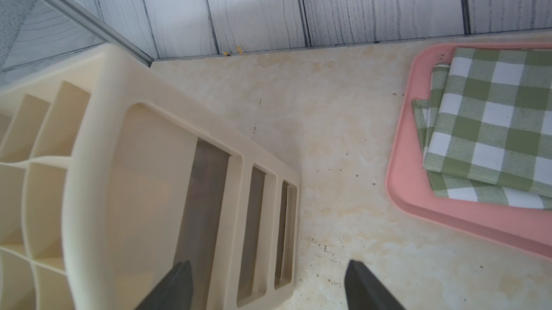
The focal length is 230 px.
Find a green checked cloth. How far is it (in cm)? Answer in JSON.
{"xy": [515, 133], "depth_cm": 23.8}
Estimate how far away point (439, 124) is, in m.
0.270
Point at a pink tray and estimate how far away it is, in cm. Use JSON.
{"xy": [484, 219], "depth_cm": 23.4}
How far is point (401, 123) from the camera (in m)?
0.302
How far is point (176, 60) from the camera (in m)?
0.610
